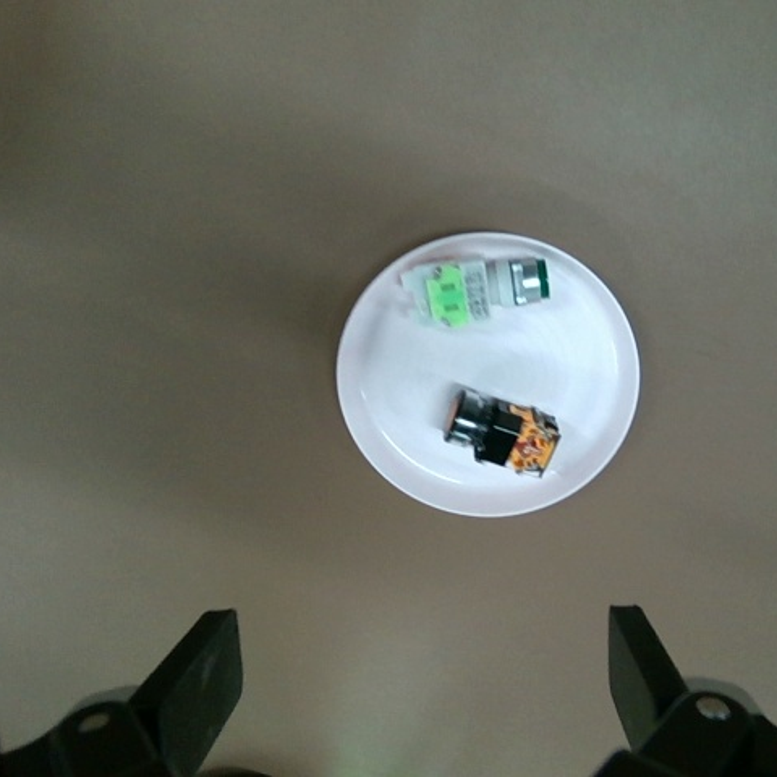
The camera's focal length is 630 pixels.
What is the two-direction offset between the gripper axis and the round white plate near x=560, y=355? right 7.3 cm, then up 5.5 cm
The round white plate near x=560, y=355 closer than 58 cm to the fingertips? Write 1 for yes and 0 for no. 1
